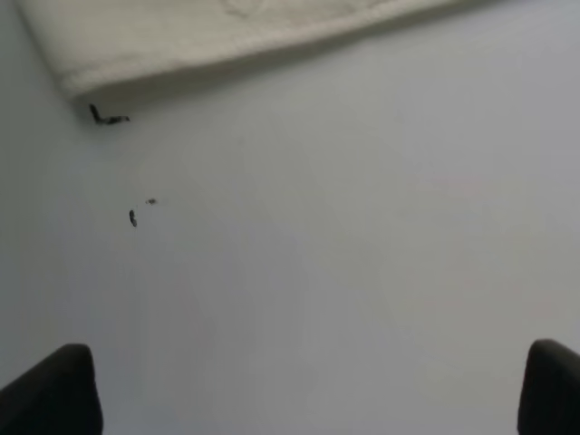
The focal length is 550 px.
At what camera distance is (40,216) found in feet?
0.689

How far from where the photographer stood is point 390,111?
0.205 m

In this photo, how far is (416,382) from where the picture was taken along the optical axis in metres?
0.228

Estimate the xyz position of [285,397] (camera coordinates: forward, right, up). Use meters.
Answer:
(0.227, -0.003, -0.073)

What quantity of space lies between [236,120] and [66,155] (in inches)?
2.52

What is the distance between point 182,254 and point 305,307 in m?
0.053

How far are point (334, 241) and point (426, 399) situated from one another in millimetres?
77

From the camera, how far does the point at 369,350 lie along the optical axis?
0.224 meters

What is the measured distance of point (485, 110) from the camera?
0.206 meters

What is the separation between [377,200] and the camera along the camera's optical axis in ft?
0.695

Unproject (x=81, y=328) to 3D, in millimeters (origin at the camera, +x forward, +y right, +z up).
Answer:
(220, -83, -43)

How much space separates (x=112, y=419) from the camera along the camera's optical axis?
8.95 inches

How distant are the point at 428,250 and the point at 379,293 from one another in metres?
0.025

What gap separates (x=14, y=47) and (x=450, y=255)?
17.8 cm

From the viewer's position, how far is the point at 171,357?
0.223m

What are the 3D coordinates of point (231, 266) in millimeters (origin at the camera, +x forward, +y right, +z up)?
(216, -24, -19)

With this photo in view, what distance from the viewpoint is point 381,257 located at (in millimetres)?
215

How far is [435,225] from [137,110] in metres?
0.120
